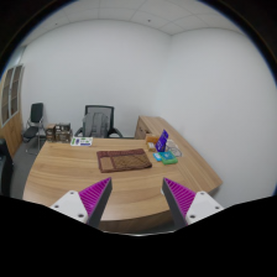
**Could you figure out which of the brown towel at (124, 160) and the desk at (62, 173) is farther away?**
the brown towel

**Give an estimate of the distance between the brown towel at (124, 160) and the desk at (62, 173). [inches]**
approx. 17.5 inches

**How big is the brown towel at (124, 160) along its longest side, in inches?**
approx. 14.5 inches

